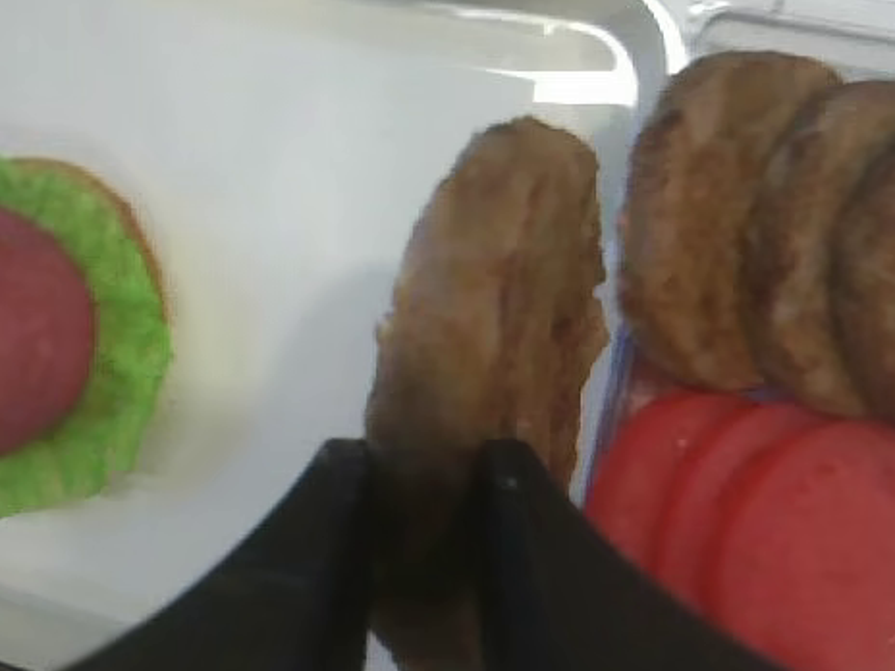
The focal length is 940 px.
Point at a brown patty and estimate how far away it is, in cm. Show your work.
Pixel: (718, 124)
Endpoints: (670, 370), (752, 52)
Size in pixels = √((752 - 670)² + (370 - 52)²) = 328 px
Physical size ≈ 8.1 cm
Distance = focal length · physical size / size in pixels = 940 · 8.1 / 328 = 23.2 cm
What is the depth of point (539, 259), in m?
0.130
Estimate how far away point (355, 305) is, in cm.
30.8
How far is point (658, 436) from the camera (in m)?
0.245
